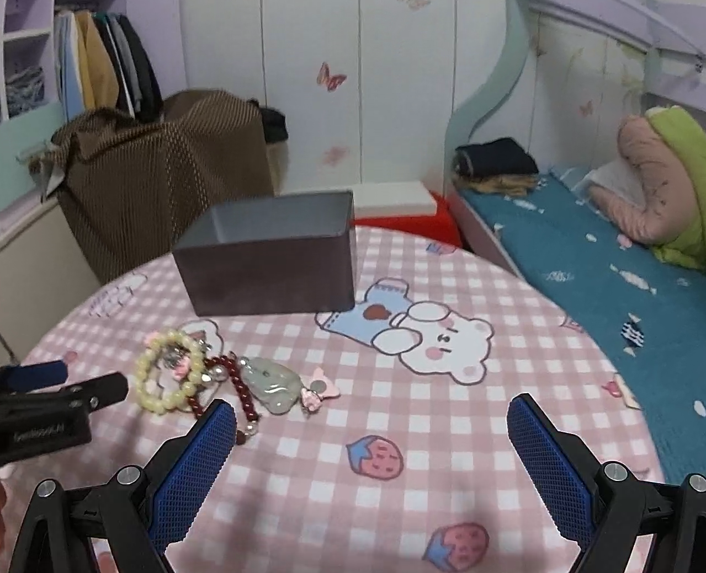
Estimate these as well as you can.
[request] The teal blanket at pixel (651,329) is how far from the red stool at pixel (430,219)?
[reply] Estimated: 34.6 inches.
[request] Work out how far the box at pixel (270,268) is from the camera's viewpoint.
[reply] 9.9 inches.
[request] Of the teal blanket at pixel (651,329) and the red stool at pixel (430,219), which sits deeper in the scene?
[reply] The red stool is the more distant one.
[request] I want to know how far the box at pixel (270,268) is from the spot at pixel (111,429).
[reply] That's roughly 6.8 inches.
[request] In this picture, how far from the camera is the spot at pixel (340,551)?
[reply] 5.0 inches from the camera.
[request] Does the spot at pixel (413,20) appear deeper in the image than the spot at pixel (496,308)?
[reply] yes
